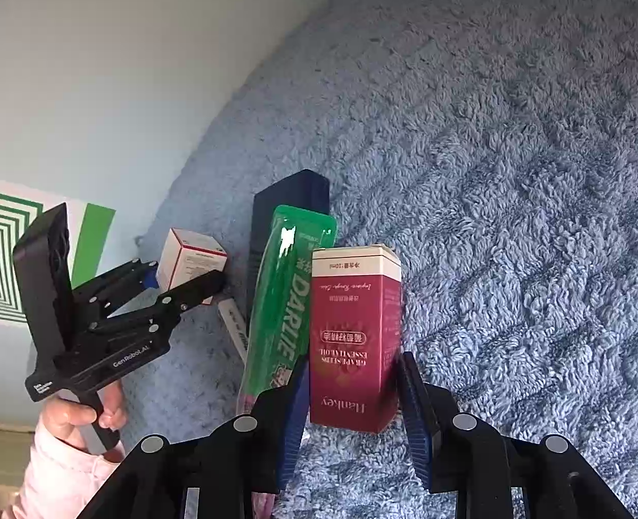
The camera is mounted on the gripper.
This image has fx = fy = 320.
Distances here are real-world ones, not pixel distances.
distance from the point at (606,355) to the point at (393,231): 13.8 cm.
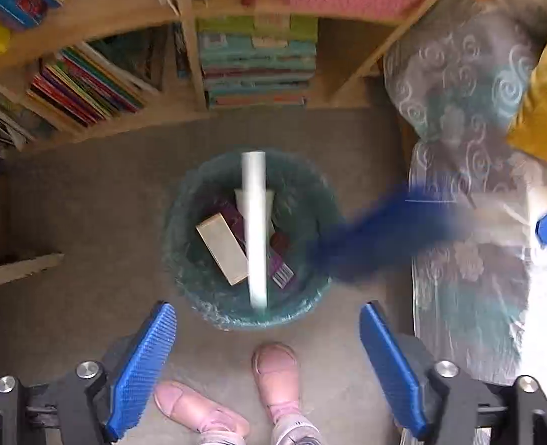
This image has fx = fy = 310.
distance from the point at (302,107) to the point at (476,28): 43.2 cm.
